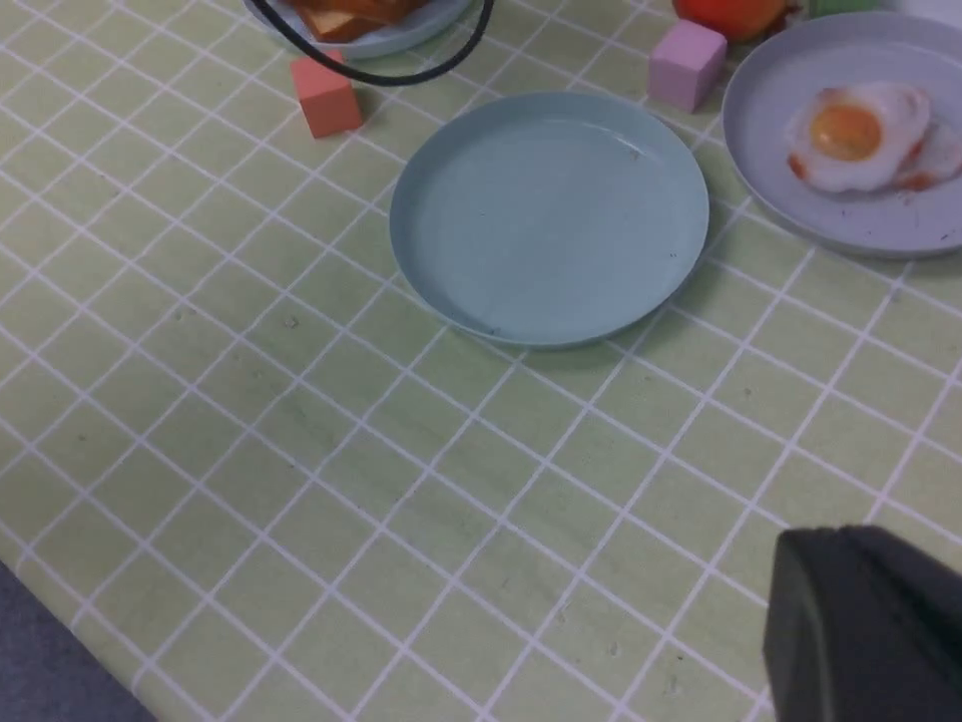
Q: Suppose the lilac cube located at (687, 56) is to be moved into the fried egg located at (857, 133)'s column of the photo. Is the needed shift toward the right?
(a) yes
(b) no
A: a
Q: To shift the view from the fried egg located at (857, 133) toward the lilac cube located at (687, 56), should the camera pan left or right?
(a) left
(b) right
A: a
